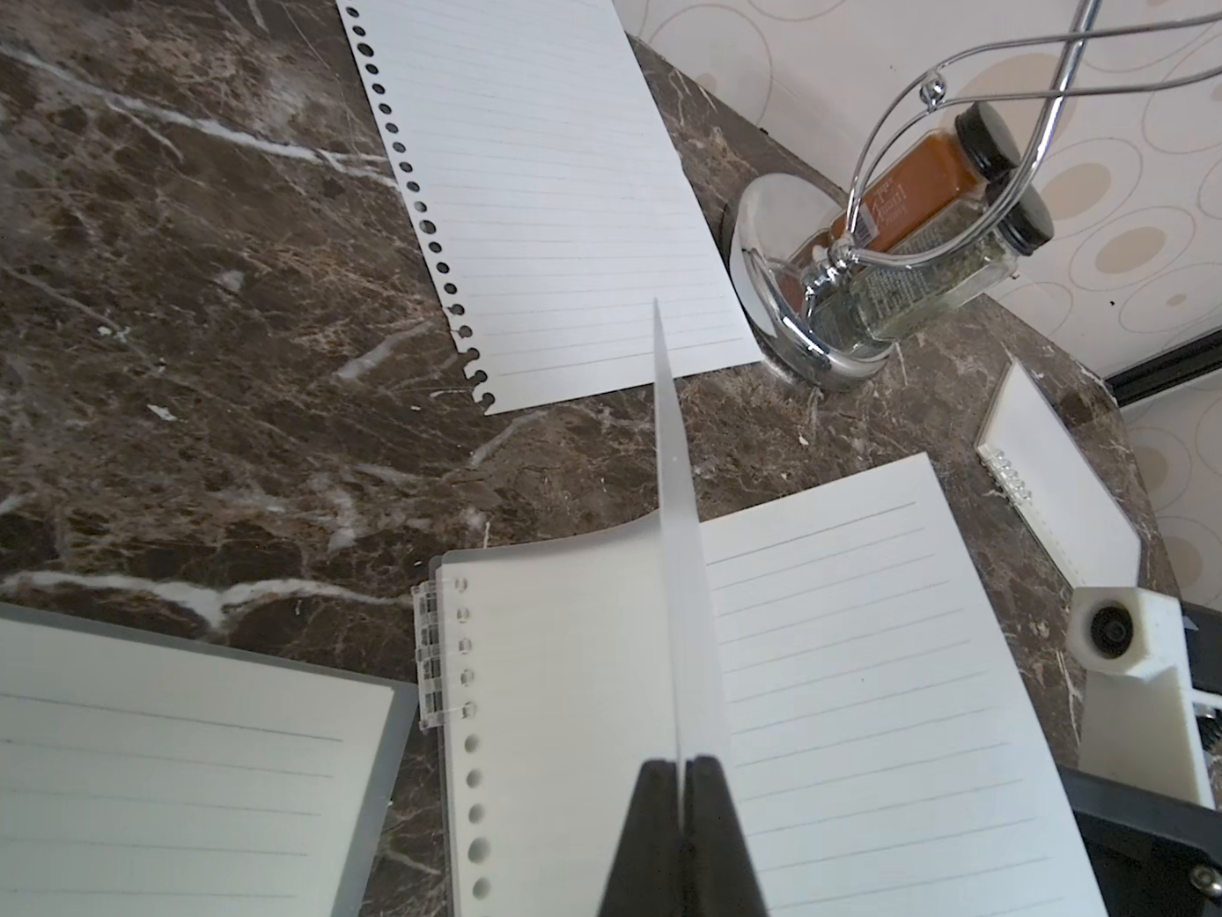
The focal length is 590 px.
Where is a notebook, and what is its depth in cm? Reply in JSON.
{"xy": [842, 679], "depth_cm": 22.6}
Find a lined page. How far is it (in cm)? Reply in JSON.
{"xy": [532, 154], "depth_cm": 30.1}
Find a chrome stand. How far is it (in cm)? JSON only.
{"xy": [783, 209], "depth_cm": 38.3}
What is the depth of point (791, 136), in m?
0.494
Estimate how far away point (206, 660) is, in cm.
16.1
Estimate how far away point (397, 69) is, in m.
0.271
